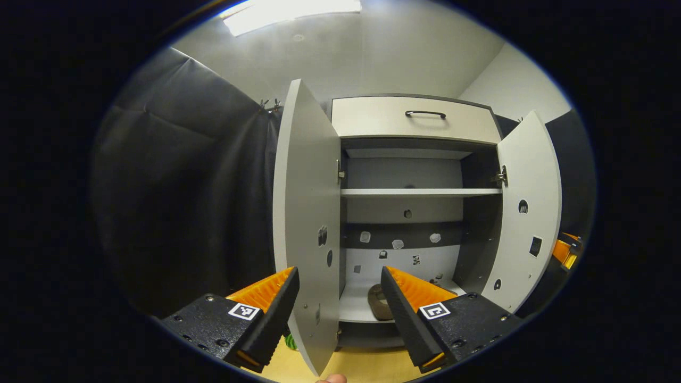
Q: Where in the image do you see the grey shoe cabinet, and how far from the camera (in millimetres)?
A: 415,114, 405 millimeters
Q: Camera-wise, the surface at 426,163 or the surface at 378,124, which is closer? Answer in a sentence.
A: The closer one is the surface at 378,124.
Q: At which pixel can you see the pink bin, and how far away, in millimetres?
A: I can't tell, because I don't see any pink bin.
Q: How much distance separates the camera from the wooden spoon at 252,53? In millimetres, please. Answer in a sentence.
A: I don't see any wooden spoon in this image.
